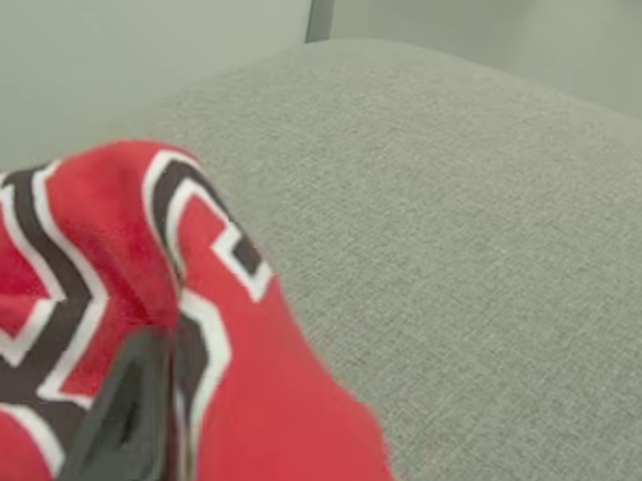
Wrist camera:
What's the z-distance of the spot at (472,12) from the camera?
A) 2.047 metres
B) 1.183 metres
A
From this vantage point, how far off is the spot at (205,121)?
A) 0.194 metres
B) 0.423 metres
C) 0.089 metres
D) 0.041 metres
B
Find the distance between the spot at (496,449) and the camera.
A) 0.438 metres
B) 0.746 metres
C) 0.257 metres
C
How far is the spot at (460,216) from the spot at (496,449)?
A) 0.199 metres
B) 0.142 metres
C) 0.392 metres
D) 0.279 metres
B
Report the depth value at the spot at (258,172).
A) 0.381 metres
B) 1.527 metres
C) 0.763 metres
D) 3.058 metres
A
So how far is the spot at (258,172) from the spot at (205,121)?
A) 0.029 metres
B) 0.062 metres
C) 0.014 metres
B
